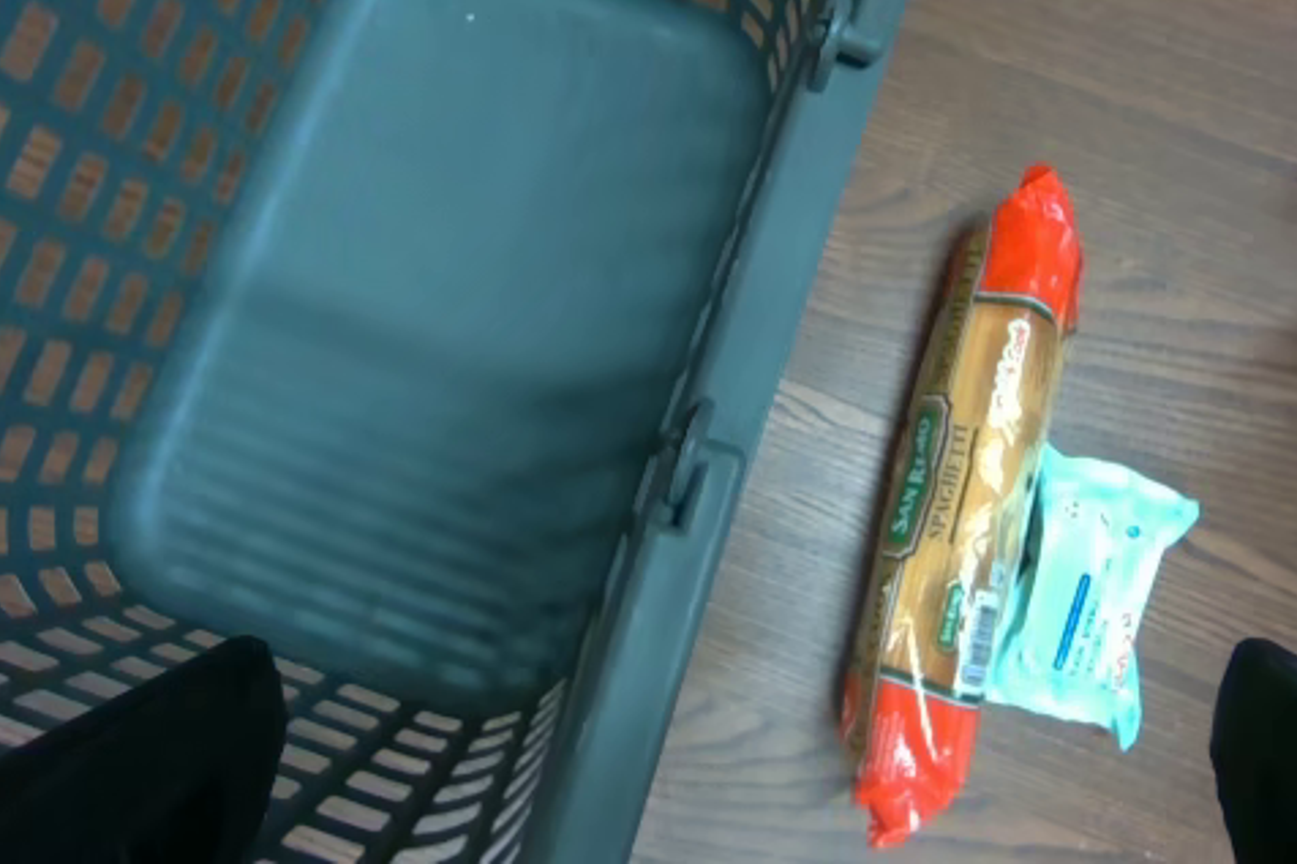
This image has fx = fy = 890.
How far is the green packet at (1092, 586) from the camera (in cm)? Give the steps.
True size ≈ 12.3 cm
Edges: (1057, 716), (1125, 466)
Apparent size = √((1125 − 1057)² + (716 − 466)²) = 259 px
Depth = focal length × true size ÷ apparent size = 890 × 12.3 ÷ 259 = 42.3 cm
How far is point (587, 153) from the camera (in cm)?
44.7
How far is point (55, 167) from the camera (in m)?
0.305
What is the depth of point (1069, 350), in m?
0.468
